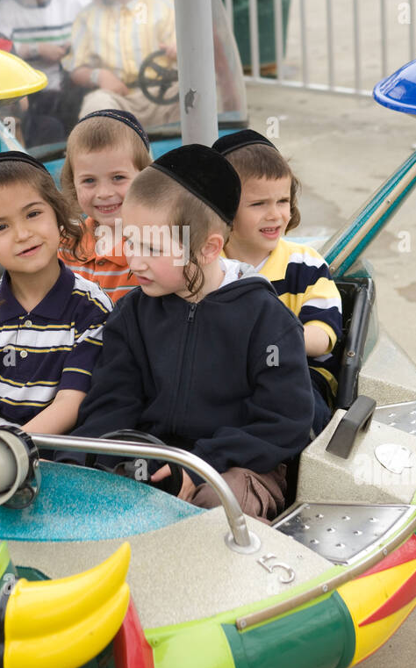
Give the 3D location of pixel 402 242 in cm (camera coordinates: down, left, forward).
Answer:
(-34, -73, 489)

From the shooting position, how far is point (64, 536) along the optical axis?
2.28 metres

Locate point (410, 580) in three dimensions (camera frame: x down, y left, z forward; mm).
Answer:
(447, -367, 2398)

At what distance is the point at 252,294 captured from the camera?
8.36ft

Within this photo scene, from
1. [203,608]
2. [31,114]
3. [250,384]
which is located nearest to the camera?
[203,608]

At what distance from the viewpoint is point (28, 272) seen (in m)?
2.73

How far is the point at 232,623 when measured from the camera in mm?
2150

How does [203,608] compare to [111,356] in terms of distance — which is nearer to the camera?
[203,608]

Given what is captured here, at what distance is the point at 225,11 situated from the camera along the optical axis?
4.76 metres

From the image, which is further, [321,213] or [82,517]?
[321,213]

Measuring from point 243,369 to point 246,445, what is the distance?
5.9 inches

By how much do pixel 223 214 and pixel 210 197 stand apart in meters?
0.05

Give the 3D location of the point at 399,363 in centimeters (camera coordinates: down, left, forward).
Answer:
(7, -44, 299)

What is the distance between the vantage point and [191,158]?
247 centimetres

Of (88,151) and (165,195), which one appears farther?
(88,151)

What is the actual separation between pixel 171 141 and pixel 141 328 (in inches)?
82.0

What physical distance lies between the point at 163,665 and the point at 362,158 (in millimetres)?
4066

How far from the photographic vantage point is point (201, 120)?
3.23 m

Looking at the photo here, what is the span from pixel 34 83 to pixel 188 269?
81cm

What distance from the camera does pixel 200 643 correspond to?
2.12 meters

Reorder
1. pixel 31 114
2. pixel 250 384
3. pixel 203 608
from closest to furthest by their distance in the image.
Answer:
pixel 203 608 < pixel 250 384 < pixel 31 114

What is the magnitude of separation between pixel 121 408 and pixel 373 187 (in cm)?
316

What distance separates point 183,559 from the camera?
2.24m
